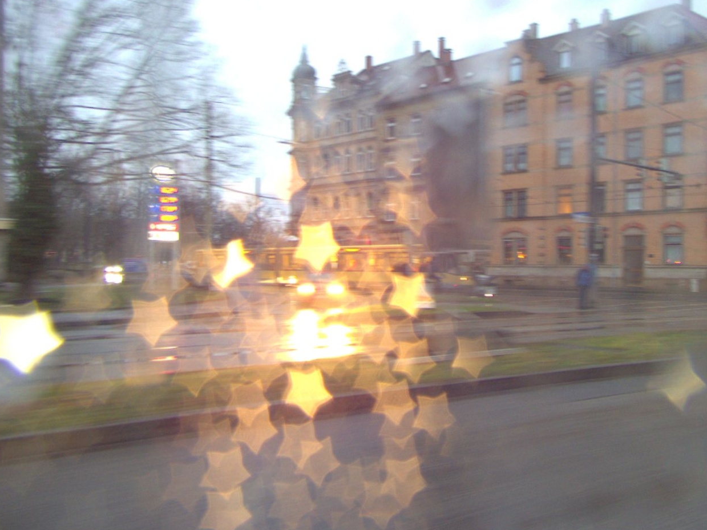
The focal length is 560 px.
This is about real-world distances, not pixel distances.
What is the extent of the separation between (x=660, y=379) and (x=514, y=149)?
38810 millimetres

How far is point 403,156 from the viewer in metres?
50.2

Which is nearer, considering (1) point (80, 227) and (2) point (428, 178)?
(2) point (428, 178)

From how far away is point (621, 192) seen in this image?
1524 inches

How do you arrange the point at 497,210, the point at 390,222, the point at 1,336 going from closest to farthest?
the point at 1,336 → the point at 497,210 → the point at 390,222

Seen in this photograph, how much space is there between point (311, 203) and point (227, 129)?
120 ft

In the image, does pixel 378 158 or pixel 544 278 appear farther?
pixel 378 158

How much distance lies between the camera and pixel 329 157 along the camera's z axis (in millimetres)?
55929

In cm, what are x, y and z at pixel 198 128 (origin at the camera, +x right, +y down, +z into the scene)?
(-573, -484, 2073)

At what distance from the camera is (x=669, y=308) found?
121 ft

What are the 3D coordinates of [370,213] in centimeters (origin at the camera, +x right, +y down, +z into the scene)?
(154, -472, 5284)

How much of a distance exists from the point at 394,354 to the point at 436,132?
3187 millimetres

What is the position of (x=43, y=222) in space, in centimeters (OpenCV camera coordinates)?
(-1093, -145, 1982)

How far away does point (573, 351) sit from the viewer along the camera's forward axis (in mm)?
7828

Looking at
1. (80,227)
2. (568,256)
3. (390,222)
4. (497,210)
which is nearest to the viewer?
(80,227)

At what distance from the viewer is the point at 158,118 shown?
221 inches

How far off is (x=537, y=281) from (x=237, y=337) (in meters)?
33.5

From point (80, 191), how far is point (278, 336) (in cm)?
1550

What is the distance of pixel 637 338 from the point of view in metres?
8.98

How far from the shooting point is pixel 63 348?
9.75 meters

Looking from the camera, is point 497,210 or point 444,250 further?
point 497,210

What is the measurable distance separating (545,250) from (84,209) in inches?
1241

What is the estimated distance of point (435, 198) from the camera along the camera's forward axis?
819cm
